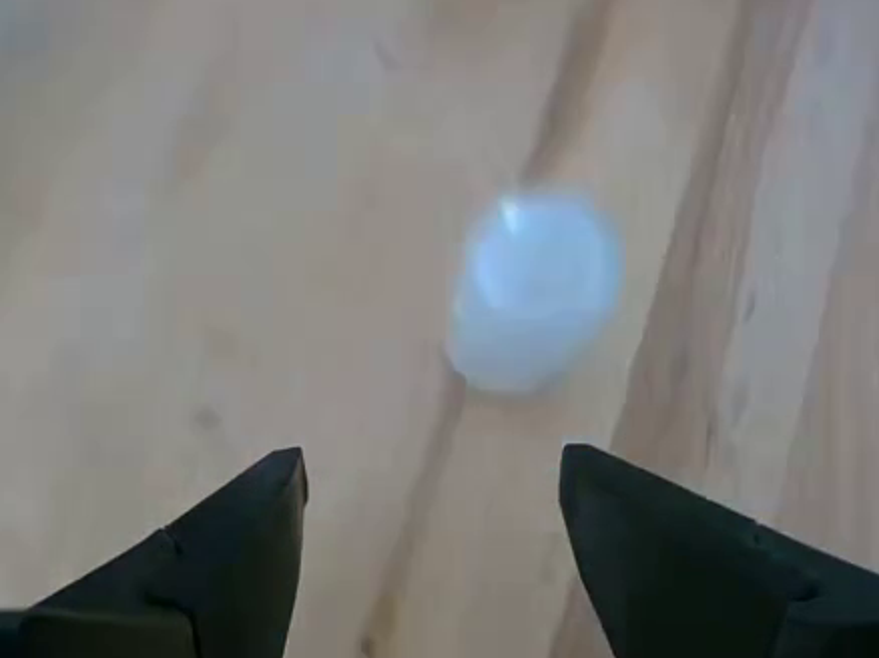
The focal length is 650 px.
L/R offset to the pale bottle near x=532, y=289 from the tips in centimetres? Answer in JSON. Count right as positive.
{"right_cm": 3.7}
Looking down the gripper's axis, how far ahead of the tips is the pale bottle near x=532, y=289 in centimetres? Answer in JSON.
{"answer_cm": 9.4}
